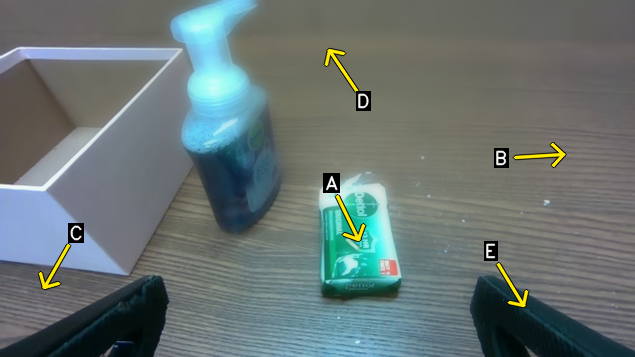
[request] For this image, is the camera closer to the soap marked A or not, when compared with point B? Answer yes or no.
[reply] Yes.
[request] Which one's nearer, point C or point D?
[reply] point C
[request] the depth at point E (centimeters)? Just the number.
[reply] 7.3
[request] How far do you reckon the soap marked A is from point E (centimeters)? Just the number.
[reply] 16.3
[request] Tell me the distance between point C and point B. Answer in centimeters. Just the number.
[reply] 48.6
